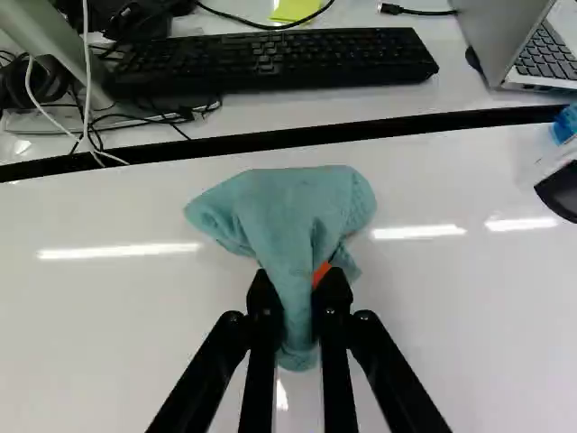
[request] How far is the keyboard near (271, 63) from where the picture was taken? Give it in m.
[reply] 0.282 m
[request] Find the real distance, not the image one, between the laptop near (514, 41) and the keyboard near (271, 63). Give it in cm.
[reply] 28.6 cm
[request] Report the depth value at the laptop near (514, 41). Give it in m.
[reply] 0.232 m
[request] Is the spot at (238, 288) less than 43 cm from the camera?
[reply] yes
